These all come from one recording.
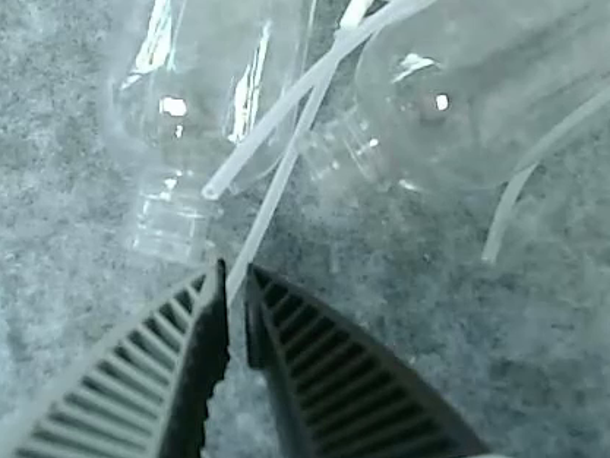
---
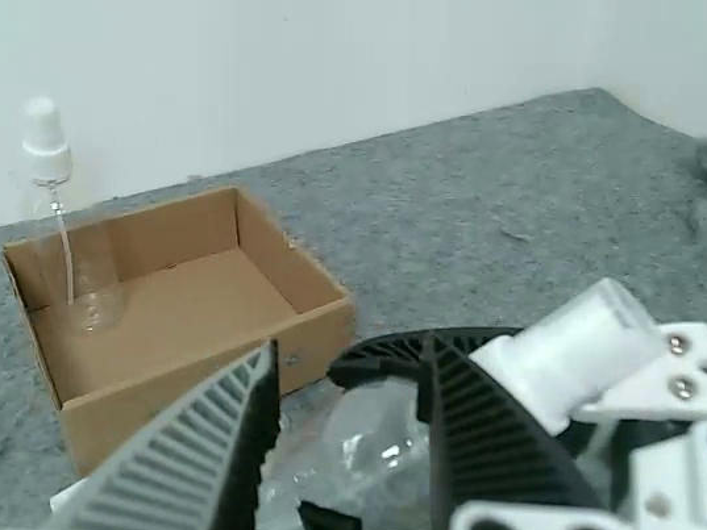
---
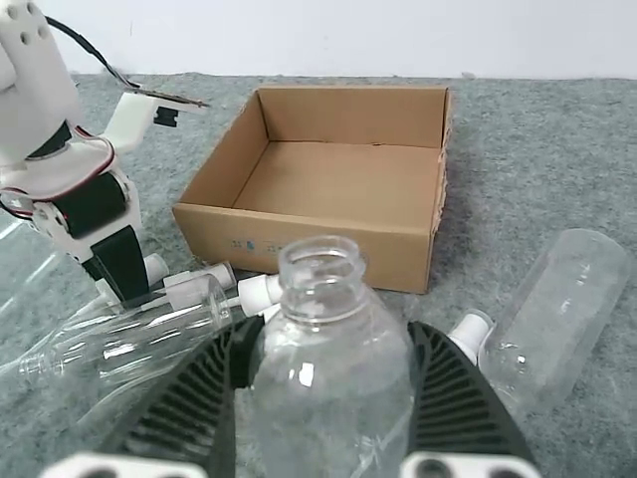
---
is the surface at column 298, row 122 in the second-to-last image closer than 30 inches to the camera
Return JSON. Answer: {"value": true}
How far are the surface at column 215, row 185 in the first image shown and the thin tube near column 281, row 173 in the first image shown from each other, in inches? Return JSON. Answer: {"value_in": 0.6}
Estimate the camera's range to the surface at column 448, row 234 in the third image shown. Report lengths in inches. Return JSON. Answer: {"value_in": 11.8}
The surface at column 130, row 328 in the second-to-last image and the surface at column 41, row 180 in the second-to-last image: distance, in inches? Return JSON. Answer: {"value_in": 4.2}
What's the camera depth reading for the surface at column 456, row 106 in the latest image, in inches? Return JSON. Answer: {"value_in": 16.1}
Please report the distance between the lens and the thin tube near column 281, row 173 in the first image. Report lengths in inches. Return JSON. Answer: {"value_in": 6.4}
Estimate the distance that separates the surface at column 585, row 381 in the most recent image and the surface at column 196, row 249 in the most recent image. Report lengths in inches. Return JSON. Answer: {"value_in": 9.2}
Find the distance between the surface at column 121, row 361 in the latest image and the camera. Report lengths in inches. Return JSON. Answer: {"value_in": 10.3}
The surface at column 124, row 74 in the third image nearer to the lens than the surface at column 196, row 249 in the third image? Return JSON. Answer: {"value": false}
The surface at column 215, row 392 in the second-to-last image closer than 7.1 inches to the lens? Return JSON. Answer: {"value": true}
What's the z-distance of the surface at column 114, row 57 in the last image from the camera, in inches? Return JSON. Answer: {"value_in": 21.1}
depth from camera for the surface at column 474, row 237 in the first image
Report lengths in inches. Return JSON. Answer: {"value_in": 6.2}
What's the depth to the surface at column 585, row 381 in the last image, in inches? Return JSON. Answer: {"value_in": 8.7}
